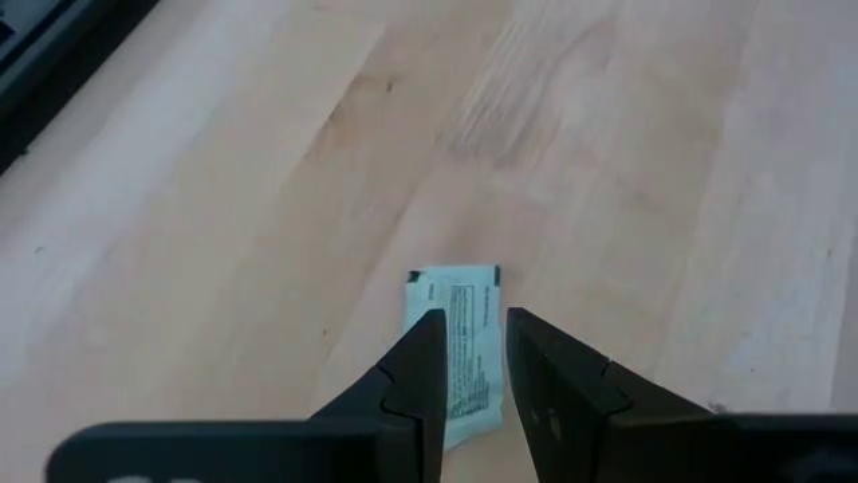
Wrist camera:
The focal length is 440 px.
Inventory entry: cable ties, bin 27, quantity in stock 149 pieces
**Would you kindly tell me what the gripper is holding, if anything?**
Nothing, as far as can be seen

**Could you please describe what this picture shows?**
A dark two-fingered gripper is positioned over a small, pale packet with printed text that lies on a light wooden surface.

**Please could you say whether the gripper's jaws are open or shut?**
The jaws are open, with a gap between them.

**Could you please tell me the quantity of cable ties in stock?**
149 pieces

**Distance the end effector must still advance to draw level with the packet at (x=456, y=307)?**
~2.2 centimetres.

